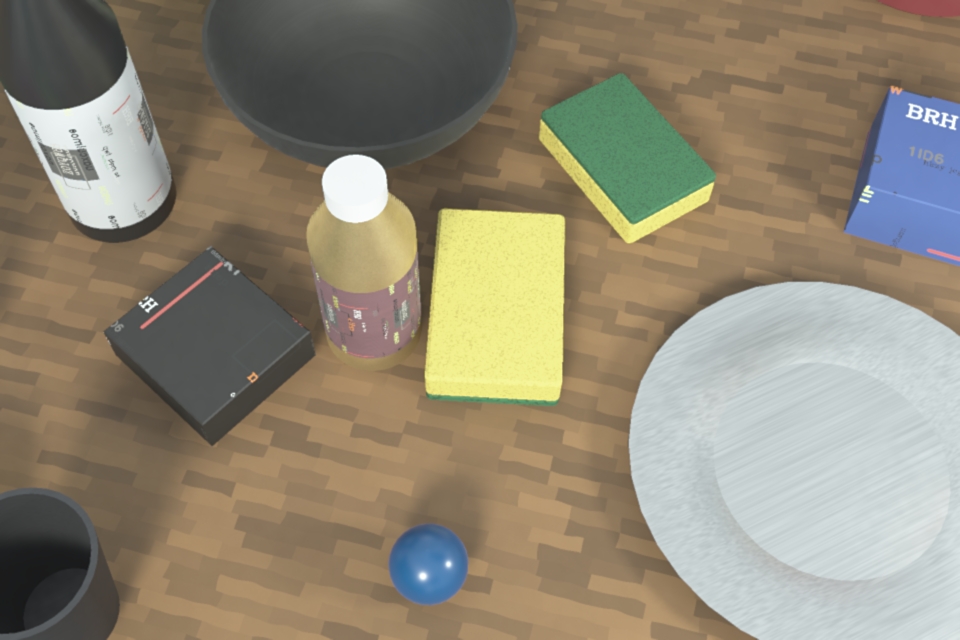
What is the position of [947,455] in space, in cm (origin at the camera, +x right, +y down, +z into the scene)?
(25.3, 7.3, 62.4)

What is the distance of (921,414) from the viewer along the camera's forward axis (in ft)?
2.087

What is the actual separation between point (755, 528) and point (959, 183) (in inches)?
9.36

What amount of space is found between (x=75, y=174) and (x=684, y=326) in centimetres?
34.8

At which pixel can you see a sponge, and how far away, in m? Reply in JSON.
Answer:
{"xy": [496, 308], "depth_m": 0.641}

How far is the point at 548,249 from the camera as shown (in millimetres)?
661

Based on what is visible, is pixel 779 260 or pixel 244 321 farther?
pixel 779 260

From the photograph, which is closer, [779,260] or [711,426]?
[711,426]

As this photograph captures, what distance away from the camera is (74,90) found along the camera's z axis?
57.9 cm

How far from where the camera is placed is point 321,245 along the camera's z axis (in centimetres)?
56.4

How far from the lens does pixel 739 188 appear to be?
718mm

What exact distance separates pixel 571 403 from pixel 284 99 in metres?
0.276

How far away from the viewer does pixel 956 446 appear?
62.4 centimetres

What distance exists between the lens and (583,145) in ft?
2.296

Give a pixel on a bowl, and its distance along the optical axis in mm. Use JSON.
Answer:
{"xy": [359, 72], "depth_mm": 756}

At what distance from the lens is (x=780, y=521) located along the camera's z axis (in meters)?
0.604

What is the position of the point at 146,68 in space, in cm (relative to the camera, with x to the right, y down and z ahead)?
(-22.0, -16.6, 76.1)

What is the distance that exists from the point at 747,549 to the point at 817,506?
48 mm

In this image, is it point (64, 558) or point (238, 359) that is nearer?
point (64, 558)
